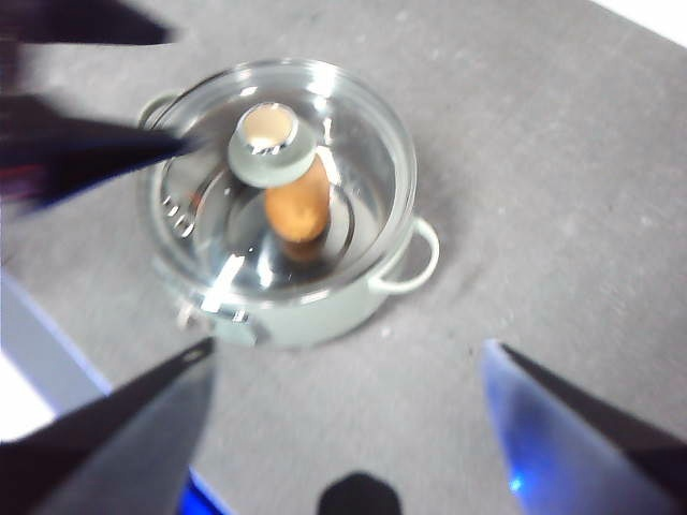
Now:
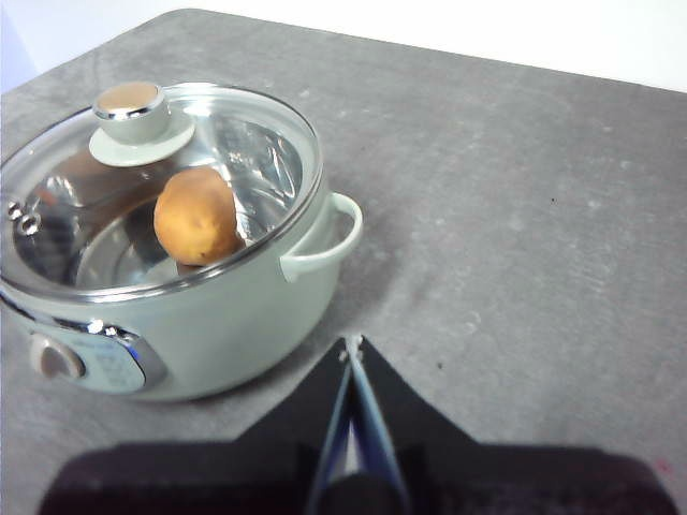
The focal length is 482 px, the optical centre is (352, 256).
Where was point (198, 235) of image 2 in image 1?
[300, 222]
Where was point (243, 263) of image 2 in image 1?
[342, 289]
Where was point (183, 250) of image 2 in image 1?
[286, 231]
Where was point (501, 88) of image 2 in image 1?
[603, 52]
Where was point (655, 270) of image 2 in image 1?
[673, 302]
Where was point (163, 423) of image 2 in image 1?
[257, 353]
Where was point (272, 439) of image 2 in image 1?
on the gripper
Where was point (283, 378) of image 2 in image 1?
[348, 335]
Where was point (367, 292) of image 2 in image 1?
hidden
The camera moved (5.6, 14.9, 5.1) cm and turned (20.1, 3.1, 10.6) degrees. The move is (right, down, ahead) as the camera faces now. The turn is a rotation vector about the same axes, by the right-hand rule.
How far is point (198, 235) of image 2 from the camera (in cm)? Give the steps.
In image 1: (300, 222)
Lens distortion: small
Corrected for the turn = (300, 222) rotated by (-20.1, -3.1, -10.6) degrees = (281, 408)
Disparity in y = 408 − 235 = 173 px
Pixels from centre = 408 − 256 = 152 px
Depth = (focal length × move down − pixels from centre × move ahead) ÷ disparity = (482 × 14.9 − 152 × 5.1) ÷ 173 = (7181.8 − 775.2) ÷ 173 = 6406.6 ÷ 173 = 37.0 cm
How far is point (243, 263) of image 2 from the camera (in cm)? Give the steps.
In image 1: (342, 289)
Lens distortion: small
Corrected for the turn = (342, 289) rotated by (-20.1, -3.1, -10.6) degrees = (337, 474)
Disparity in y = 474 − 263 = 211 px
Pixels from centre = 474 − 256 = 218 px
Depth = (focal length × move down − pixels from centre × move ahead) ÷ disparity = (482 × 14.9 − 218 × 5.1) ÷ 211 = (7181.8 − 1111.8) ÷ 211 = 6070 ÷ 211 = 28.8 cm
